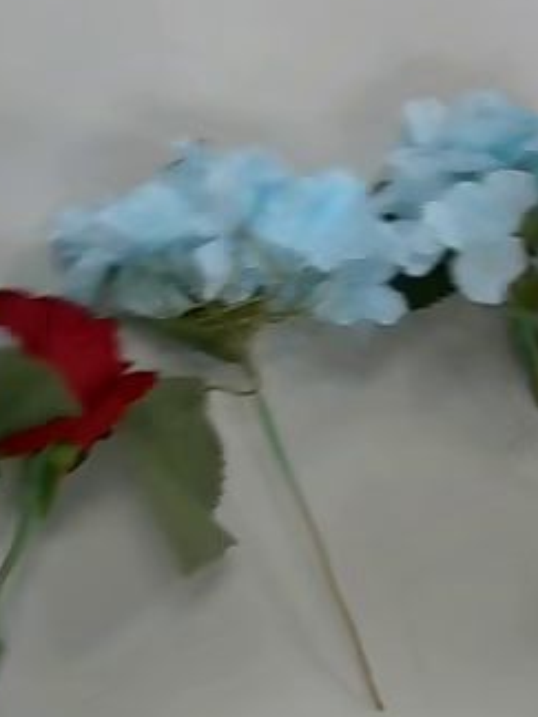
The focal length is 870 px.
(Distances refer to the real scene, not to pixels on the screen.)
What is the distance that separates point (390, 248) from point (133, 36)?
16.9 centimetres

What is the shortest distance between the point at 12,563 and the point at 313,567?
0.161 m

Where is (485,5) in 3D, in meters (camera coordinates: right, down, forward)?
(0.150, -0.242, 0.618)

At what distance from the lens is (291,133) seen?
0.507m

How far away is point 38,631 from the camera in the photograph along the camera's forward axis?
1.250 feet

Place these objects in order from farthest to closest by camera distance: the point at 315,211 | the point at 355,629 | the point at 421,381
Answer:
the point at 421,381
the point at 355,629
the point at 315,211

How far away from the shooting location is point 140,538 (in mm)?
414

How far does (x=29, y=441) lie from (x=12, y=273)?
100 mm

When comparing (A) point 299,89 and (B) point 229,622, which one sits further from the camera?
(A) point 299,89

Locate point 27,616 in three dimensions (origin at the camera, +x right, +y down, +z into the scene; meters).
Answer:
(-0.106, 0.114, 0.380)

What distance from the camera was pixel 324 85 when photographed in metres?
0.526

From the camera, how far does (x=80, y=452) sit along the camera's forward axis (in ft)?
1.194

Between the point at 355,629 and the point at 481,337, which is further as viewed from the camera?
the point at 481,337

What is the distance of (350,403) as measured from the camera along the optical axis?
19.48 inches

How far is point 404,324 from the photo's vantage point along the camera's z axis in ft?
1.726

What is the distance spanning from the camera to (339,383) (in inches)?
19.39

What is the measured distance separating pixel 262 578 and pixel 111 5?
0.984 ft

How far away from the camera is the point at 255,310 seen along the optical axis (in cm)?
42.5

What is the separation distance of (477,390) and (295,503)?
0.158 metres

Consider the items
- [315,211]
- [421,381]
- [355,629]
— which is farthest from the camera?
[421,381]

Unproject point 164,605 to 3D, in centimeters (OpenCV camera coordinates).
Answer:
(-5.0, 12.0, 41.3)

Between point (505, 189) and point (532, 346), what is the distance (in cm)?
17.8
